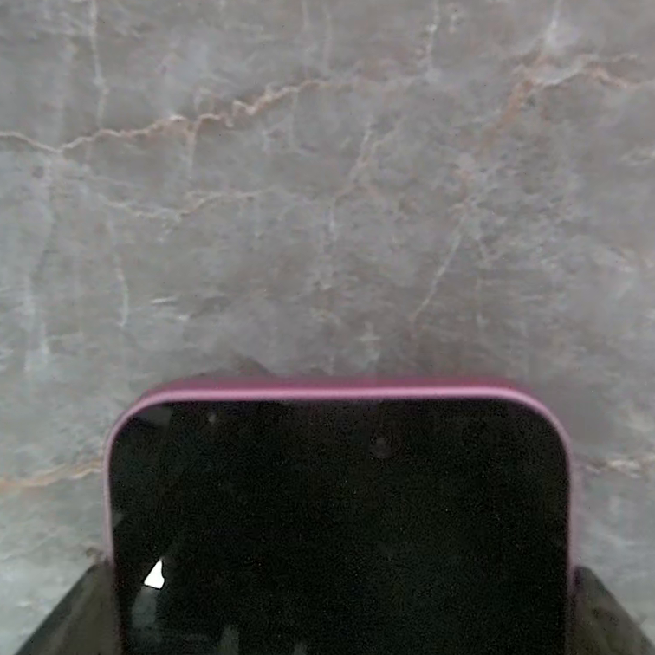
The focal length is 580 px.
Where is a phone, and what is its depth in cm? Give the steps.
Location: (341, 525)
Endpoints: (115, 585), (570, 585)
Size in the image = 570 - 115 = 455 px
Real size ≈ 6.6 cm
Distance = focal length · real size / size in the image = 580 · 6.6 / 455 = 8.4 cm
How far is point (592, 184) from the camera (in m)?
0.098
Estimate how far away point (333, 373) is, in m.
0.102
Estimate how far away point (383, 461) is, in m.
0.084
